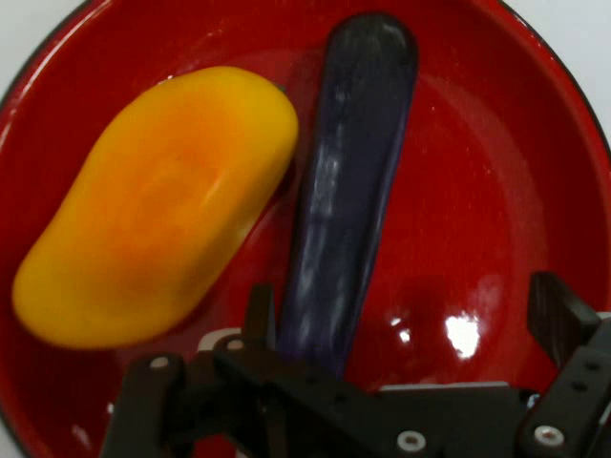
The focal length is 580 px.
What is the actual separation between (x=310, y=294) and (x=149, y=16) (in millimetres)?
126

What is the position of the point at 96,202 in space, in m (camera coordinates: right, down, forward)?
(-0.066, -0.008, 0.184)

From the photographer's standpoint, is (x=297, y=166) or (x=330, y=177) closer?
(x=330, y=177)

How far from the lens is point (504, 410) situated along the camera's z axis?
0.110 m

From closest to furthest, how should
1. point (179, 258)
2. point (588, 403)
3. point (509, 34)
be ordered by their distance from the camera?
point (588, 403) < point (179, 258) < point (509, 34)

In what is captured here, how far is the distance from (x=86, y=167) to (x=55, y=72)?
4.7cm

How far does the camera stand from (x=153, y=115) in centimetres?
19.2

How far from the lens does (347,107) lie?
0.673 feet

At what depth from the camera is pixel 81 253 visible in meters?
0.183

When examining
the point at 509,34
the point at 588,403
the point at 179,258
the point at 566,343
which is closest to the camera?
the point at 588,403

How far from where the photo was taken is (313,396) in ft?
0.356

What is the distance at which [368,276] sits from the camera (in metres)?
0.201

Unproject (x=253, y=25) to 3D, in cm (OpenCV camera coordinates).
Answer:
(-2.2, -8.4, 24.1)

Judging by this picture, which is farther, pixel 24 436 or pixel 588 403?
pixel 24 436

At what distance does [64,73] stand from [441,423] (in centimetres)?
18.3

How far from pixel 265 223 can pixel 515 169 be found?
103 millimetres

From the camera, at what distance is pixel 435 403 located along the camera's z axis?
0.113 meters

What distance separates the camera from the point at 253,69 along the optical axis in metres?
0.241

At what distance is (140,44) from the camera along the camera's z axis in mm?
230

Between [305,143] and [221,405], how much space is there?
129 mm

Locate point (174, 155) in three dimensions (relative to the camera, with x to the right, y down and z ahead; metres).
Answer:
(-0.043, -0.024, 0.187)

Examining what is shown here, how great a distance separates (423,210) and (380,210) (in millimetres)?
40

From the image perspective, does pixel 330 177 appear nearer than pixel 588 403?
No
